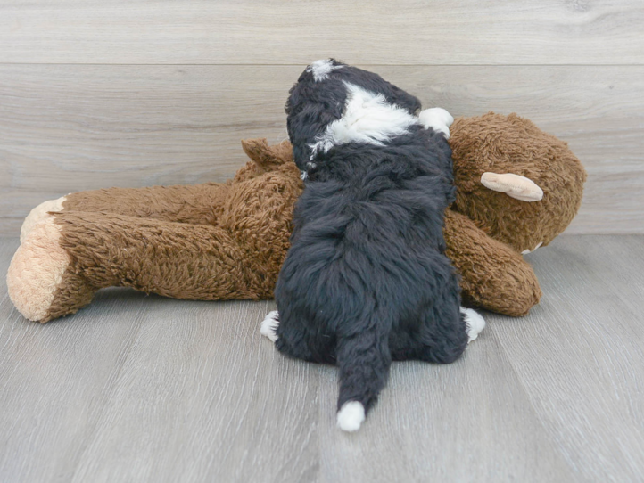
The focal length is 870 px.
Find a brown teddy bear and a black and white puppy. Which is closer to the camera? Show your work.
Brown teddy bear: at (260, 228), depth ≈ 81.1 cm
Black and white puppy: at (368, 236), depth ≈ 72.3 cm
Comparison: 72.3 < 81.1
Closer to the camera: black and white puppy
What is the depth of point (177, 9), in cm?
92.8
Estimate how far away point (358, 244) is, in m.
0.718
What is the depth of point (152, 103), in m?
0.955
